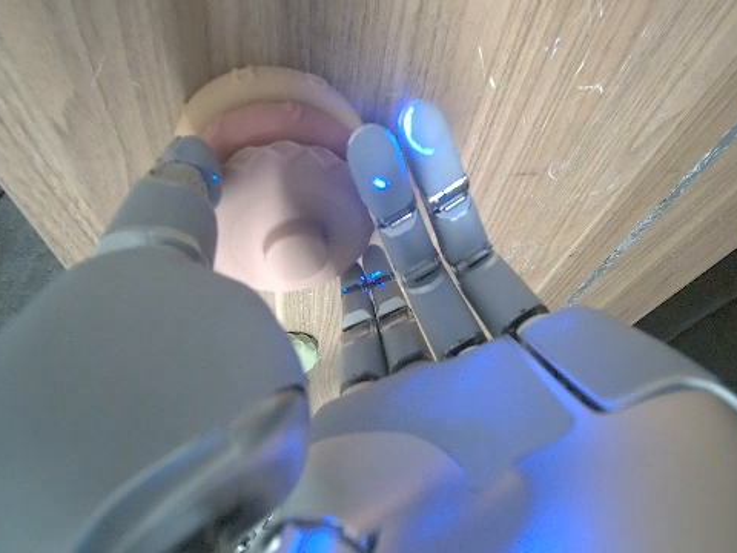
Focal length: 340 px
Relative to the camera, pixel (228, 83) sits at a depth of 140 mm.
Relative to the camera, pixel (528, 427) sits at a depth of 61 mm.
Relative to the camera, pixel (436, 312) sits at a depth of 109 mm.
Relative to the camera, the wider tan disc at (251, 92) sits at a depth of 136 mm.
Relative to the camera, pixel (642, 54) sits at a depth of 180 mm.
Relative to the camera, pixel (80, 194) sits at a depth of 175 mm.
